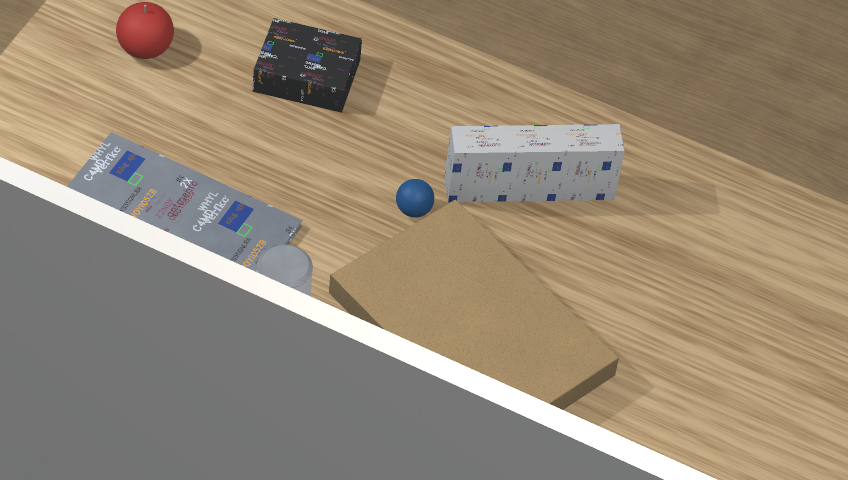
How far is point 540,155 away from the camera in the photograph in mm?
2801

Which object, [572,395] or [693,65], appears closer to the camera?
[572,395]

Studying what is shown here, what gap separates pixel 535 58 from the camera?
4.06 metres

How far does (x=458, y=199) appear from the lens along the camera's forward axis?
9.337 ft

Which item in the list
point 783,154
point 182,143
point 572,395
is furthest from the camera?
point 783,154

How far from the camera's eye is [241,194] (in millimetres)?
2821

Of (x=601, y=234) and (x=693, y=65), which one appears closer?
(x=601, y=234)

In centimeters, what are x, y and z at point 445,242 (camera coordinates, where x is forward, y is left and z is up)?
(277.6, -2.2, -0.3)

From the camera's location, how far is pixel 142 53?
2.91m

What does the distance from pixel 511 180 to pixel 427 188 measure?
88 mm

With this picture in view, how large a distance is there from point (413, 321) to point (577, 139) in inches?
10.52

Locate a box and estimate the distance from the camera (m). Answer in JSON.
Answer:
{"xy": [533, 162], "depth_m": 2.809}

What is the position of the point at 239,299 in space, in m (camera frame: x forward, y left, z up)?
(2.169, 0.145, -0.047)

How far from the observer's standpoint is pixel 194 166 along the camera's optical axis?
2852 millimetres

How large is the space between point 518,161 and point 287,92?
27.3 cm

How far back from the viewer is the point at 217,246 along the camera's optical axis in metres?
2.78

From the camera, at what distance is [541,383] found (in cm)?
267.6
